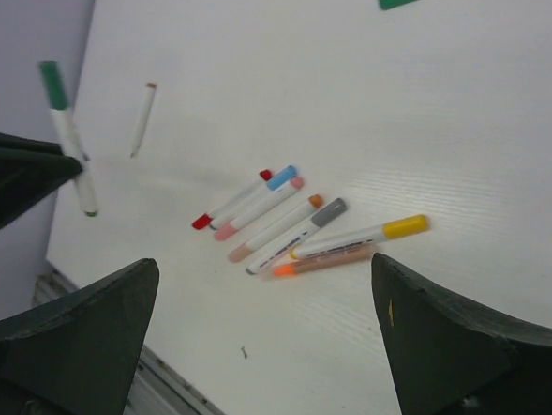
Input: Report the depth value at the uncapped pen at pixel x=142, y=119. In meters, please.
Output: around 0.546 m
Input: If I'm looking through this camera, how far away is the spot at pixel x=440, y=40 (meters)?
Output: around 0.280 m
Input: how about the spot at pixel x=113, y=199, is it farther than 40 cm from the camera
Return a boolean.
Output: true
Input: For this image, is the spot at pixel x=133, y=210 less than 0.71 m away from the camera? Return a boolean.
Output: true
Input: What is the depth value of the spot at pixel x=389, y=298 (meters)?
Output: around 0.123 m
